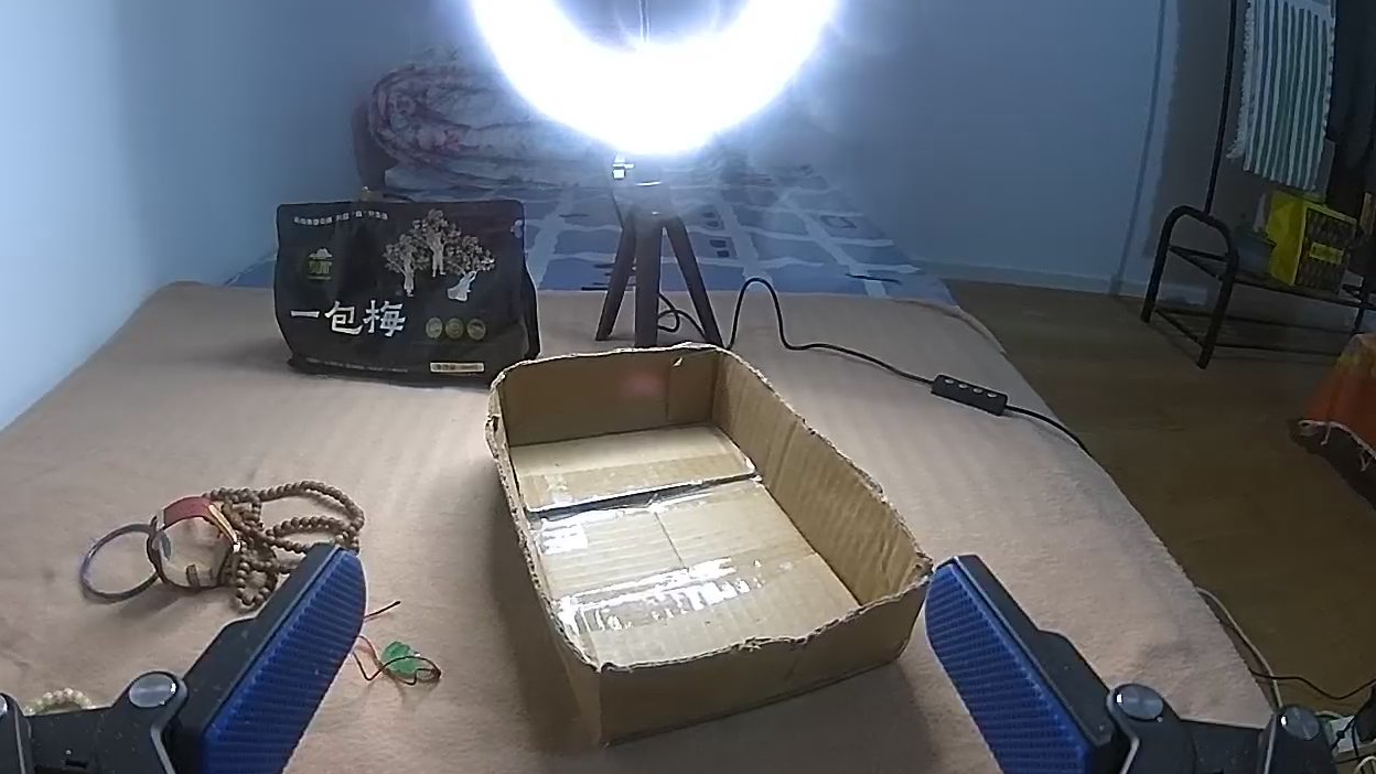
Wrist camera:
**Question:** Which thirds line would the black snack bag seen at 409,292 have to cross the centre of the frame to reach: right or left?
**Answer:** Right

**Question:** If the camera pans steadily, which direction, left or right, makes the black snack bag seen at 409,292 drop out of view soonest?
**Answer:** Right

